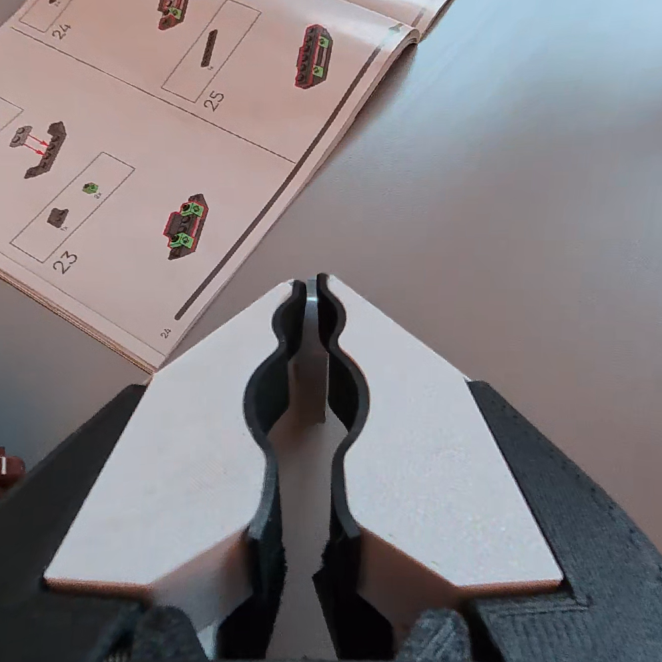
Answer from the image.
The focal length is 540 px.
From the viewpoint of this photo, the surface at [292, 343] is 0.129 m away.
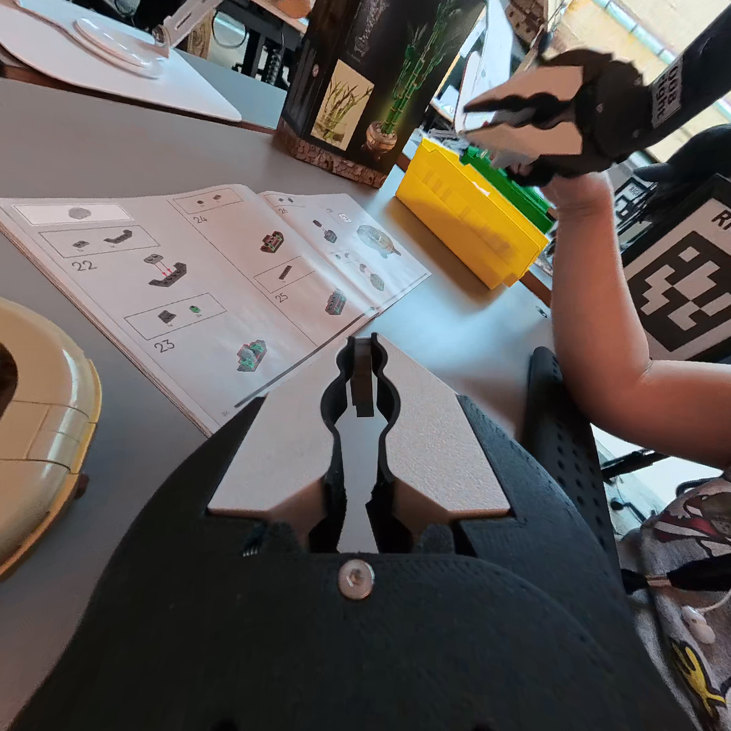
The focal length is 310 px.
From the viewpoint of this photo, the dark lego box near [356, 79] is 0.391 m away.
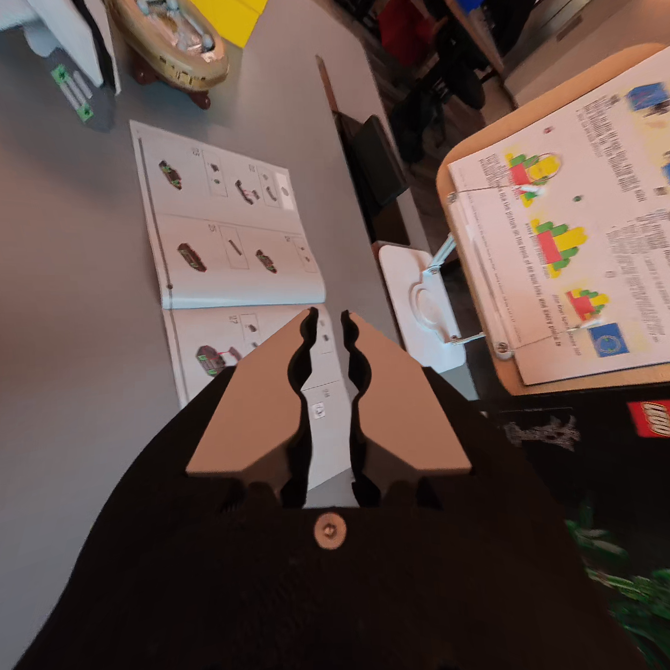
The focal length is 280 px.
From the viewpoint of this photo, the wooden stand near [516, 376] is 0.318 m away.
